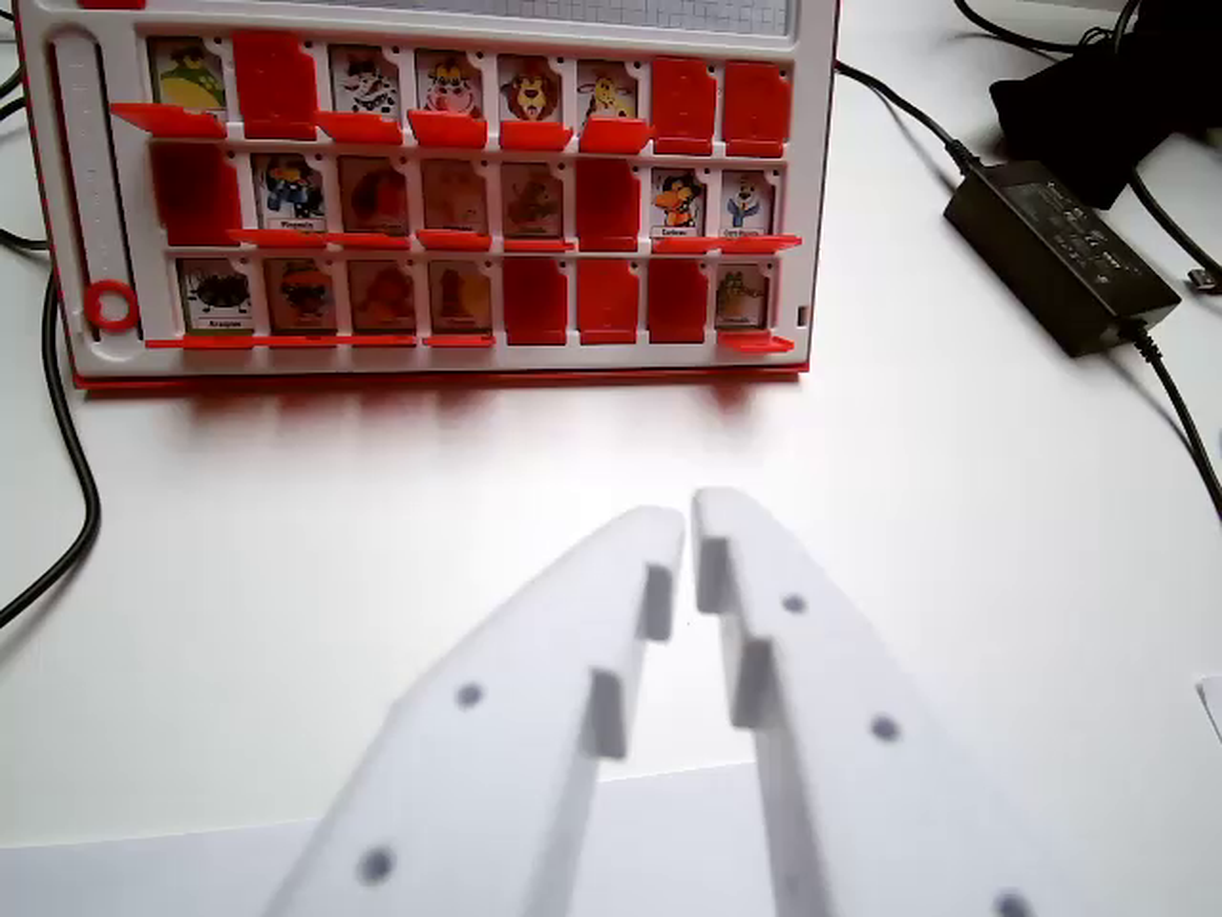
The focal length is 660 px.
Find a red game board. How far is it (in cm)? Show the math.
Location: (440, 182)
Edges: (44, 193), (820, 193)
Apparent span = 820 - 44 = 776 px
Real span ≈ 30.4 cm
Distance = focal length × real span / apparent span = 660 × 30.4 / 776 = 25.9 cm
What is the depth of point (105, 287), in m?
0.253
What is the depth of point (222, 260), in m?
0.261
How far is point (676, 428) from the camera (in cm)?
29.5
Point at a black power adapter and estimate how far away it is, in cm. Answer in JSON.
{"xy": [1060, 249], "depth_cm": 35.2}
